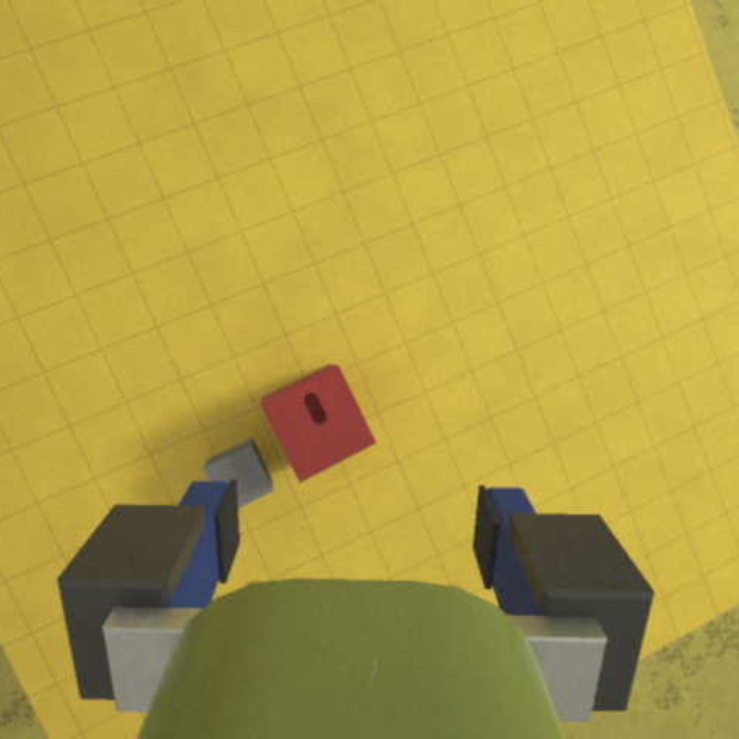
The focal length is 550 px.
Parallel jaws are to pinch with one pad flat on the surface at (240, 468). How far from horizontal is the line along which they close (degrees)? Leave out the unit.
90
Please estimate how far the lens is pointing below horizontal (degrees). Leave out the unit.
79
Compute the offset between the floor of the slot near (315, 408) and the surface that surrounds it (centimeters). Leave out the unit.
1.1
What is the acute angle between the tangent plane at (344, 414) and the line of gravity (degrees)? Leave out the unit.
90
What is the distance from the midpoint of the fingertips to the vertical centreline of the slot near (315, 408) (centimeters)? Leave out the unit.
1.1
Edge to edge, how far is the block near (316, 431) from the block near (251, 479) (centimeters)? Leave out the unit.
2.2
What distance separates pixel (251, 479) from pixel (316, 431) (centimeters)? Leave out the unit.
6.9
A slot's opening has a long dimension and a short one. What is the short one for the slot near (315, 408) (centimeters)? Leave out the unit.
1.1
